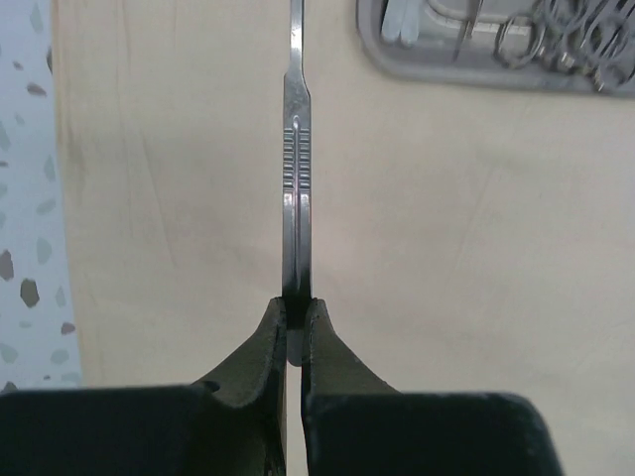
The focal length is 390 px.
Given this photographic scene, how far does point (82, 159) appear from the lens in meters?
0.24

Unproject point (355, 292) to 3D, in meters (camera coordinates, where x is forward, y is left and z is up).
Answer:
(0.269, -0.022, -0.035)

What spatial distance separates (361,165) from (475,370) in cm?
17.5

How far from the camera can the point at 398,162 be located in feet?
0.81

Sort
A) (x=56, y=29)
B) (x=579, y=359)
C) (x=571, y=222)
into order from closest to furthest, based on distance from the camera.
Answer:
(x=56, y=29), (x=571, y=222), (x=579, y=359)

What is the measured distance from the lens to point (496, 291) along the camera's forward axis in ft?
0.89

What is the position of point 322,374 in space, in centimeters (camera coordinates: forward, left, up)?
(7.9, 0.0, -2.7)

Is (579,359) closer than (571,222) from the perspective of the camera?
No

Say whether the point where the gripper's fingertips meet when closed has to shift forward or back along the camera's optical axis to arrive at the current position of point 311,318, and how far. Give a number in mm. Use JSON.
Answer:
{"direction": "back", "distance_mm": 29}

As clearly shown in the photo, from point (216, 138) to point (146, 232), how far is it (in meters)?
0.08

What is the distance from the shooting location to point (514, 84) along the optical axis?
0.780 feet

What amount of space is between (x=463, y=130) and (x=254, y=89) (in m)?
0.13

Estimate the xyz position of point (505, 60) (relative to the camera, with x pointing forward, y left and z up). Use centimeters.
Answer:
(23.4, -11.1, 11.0)

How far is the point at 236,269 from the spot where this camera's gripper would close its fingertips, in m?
0.12

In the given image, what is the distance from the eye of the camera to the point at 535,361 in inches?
11.28

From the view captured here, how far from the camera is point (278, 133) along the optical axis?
24.2 centimetres

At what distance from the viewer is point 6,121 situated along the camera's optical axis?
0.768ft

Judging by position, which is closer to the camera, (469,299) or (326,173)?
(326,173)

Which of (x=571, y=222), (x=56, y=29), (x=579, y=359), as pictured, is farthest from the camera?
(x=579, y=359)

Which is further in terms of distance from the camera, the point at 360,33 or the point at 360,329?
the point at 360,329

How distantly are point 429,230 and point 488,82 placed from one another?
99mm

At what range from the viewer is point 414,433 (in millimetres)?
31

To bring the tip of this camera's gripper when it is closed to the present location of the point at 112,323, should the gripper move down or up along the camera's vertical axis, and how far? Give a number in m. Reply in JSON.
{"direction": "down", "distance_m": 0.033}

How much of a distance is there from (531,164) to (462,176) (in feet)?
0.15

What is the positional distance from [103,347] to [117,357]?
0.01 m

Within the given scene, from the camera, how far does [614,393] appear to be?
0.969ft

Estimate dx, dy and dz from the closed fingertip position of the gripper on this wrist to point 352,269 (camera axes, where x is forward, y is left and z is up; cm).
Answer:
(11.6, -2.8, 0.5)
